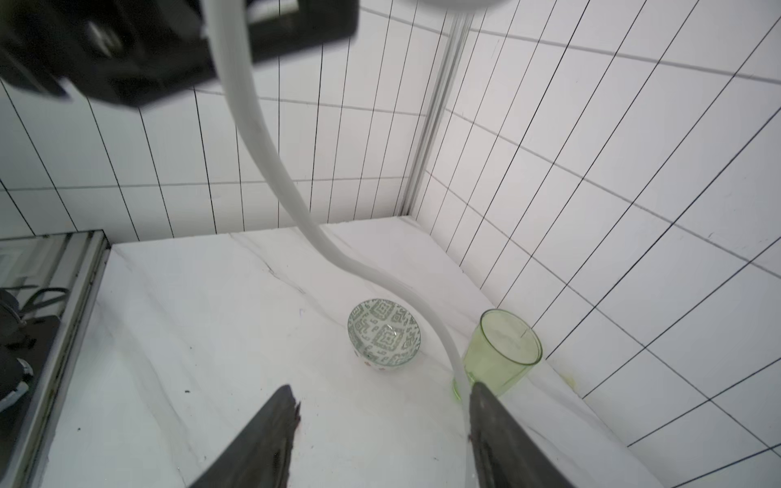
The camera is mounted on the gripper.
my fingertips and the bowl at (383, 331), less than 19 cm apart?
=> nope
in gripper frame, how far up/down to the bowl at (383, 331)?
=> down 25.1 cm
